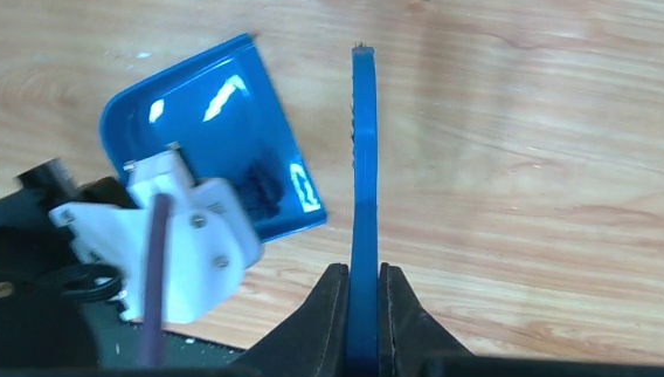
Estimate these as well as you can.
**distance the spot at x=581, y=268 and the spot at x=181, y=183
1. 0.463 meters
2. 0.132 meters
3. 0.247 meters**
3

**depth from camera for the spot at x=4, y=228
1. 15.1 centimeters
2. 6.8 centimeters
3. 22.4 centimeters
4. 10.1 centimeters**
3

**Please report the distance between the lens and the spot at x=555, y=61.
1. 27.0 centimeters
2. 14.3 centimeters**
1

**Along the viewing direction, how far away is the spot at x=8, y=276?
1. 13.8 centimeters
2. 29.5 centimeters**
1

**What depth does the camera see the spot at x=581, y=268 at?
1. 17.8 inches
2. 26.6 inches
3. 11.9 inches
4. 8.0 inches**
3

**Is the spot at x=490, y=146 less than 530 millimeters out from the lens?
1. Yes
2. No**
1

